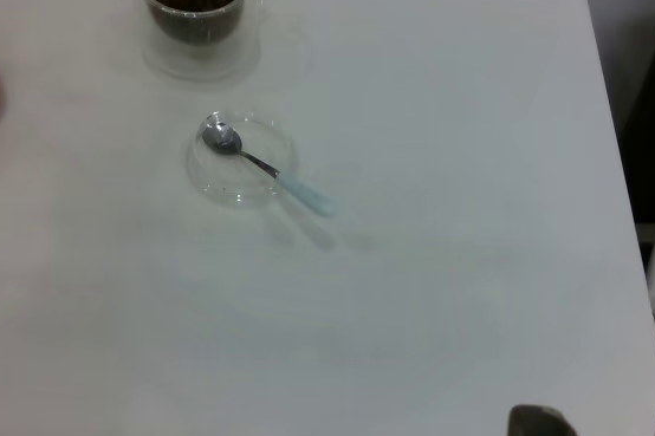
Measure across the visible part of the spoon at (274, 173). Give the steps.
Real span ≈ 13.0 cm
Edge pixels: (204, 127), (334, 213)
Span in the image = sqrt((334 - 204)^2 + (213 - 127)^2) = 156 px
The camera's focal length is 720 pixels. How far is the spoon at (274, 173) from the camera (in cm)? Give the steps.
Distance from the camera = focal length * real span / span in the image = 720 * 13.0 / 156 = 60.0 cm
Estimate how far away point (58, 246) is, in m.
0.521
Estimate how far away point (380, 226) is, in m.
0.551
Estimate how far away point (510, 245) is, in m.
0.550
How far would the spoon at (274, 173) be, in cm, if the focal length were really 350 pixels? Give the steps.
Distance from the camera = focal length * real span / span in the image = 350 * 13.0 / 156 = 29.2 cm
